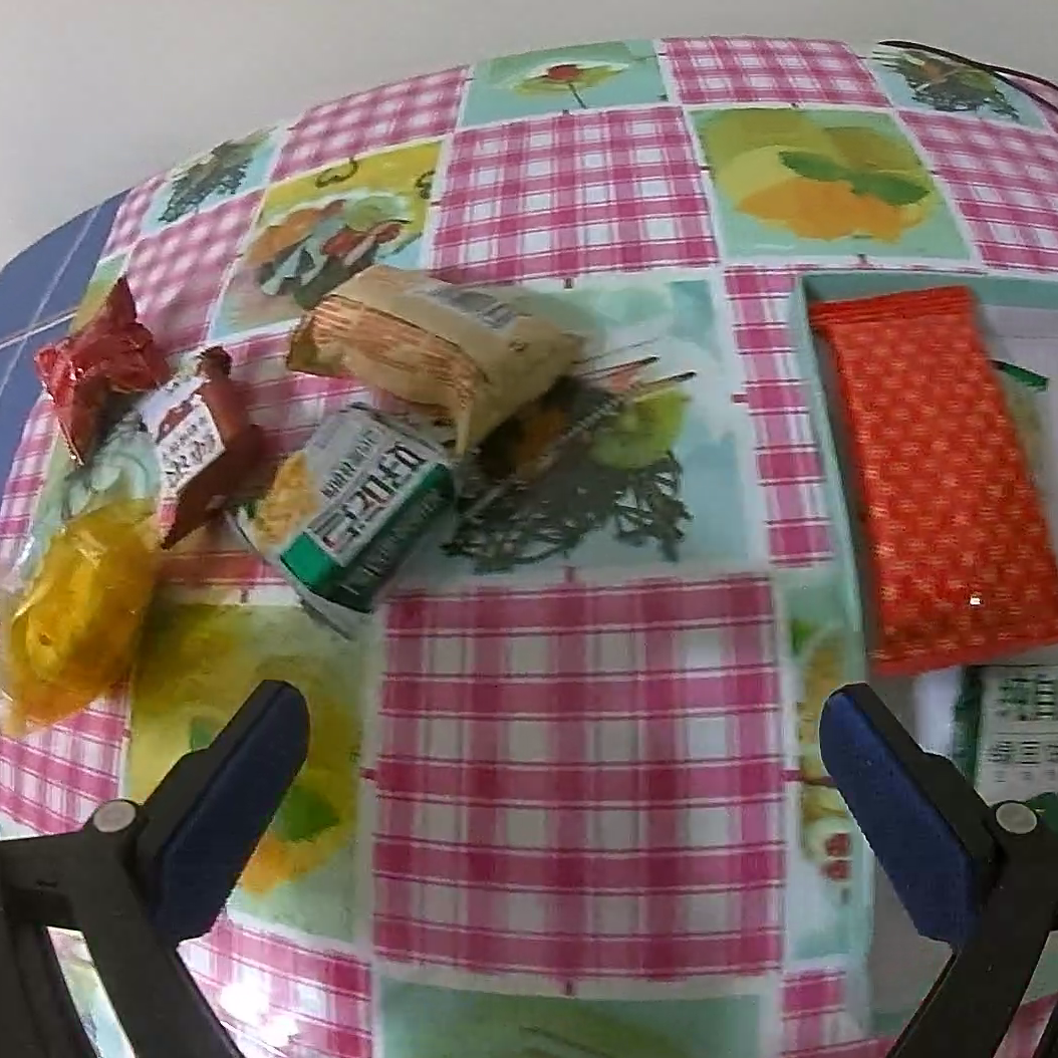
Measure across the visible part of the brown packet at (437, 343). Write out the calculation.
Physical size: about 4.4 cm
Edges: (408, 401), (466, 286)
Size in pixels = sqrt((466 - 408)^2 + (401 - 286)^2) = 129 px
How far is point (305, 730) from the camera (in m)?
0.10
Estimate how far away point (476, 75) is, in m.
0.31
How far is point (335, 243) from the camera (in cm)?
27.0
